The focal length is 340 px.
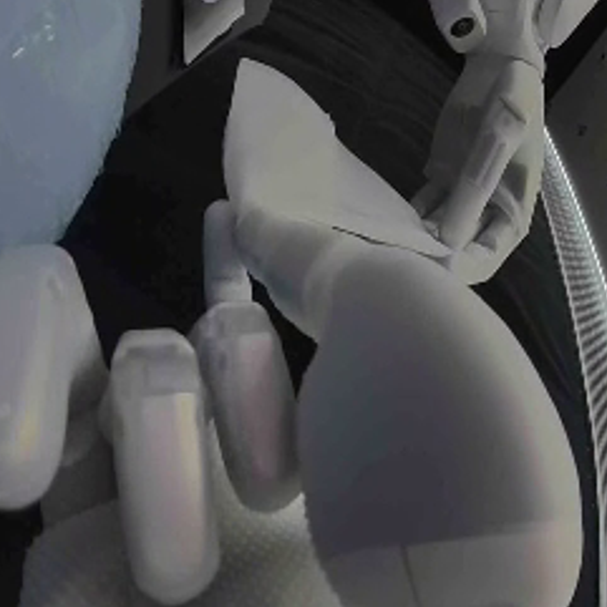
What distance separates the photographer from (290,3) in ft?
4.693

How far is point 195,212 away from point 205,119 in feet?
0.930

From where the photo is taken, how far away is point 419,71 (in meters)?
1.794

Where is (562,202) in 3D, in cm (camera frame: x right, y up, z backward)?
(170.4, 52.7, -180.8)

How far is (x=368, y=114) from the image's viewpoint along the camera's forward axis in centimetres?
130.6

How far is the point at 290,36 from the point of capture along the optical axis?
4.244 ft

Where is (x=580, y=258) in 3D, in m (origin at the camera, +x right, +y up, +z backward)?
(1.596, 0.206, -1.564)

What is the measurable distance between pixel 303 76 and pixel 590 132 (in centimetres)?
198.2

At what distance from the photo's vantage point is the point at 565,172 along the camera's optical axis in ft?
6.097

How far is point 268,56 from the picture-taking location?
114.7 cm

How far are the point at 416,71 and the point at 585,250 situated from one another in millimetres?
1301

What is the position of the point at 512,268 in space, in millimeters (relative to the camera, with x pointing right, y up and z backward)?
(967, 129, -1393)

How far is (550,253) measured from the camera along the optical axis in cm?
169.3

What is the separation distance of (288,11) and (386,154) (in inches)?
30.49

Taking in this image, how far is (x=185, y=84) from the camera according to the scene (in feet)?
3.009

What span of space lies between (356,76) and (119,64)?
1549 mm

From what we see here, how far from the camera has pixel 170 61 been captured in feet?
1.229
